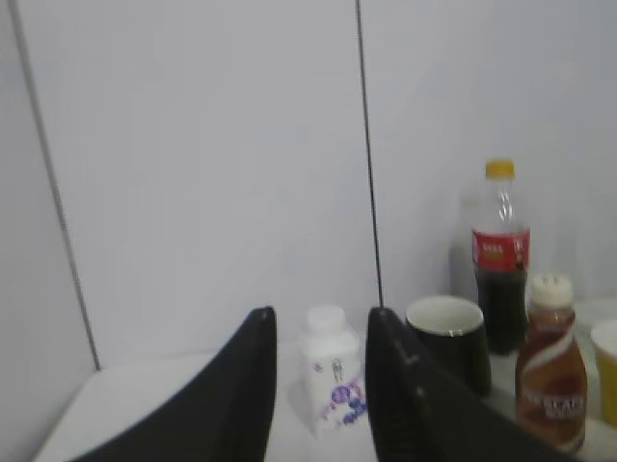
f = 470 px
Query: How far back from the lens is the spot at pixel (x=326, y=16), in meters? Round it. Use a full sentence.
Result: The spot at pixel (x=326, y=16) appears at a camera distance of 0.57 m.
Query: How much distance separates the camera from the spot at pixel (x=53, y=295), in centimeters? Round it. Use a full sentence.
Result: The depth of the spot at pixel (x=53, y=295) is 57 cm.
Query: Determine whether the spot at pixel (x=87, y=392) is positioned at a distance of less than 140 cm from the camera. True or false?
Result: True.
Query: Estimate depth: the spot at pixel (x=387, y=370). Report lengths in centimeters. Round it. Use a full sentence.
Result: The z-distance from the camera to the spot at pixel (x=387, y=370) is 9 cm.
